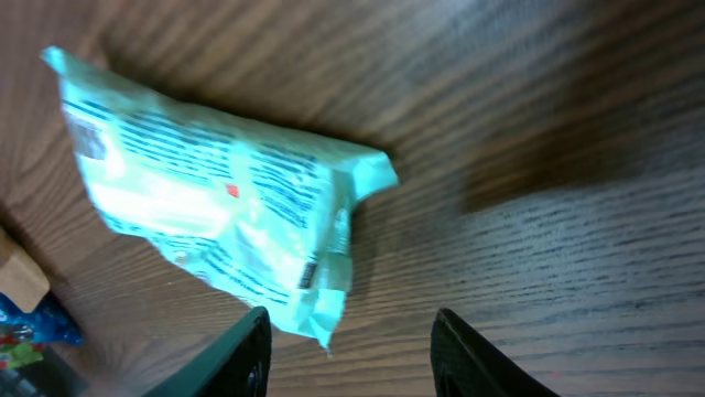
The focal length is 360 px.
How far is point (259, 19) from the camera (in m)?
0.107
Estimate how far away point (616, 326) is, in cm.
10.7
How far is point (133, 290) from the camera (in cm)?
26.8
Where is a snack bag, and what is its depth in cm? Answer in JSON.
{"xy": [236, 189], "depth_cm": 11.1}
